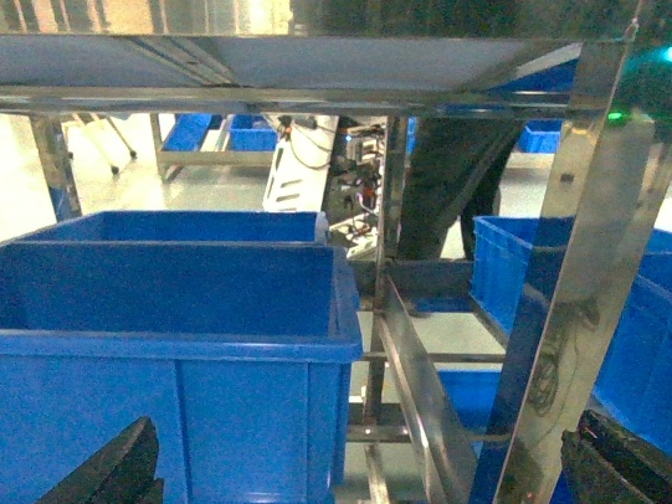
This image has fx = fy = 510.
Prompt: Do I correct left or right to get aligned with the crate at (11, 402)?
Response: Left.

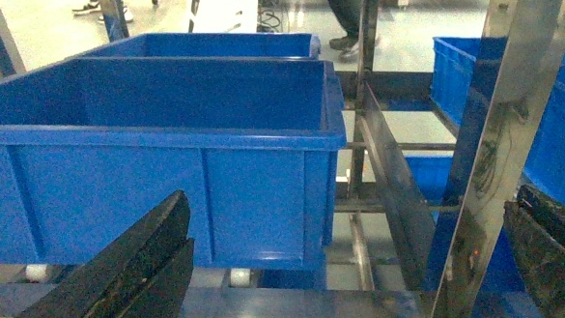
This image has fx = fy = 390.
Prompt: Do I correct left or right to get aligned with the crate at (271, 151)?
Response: Left.

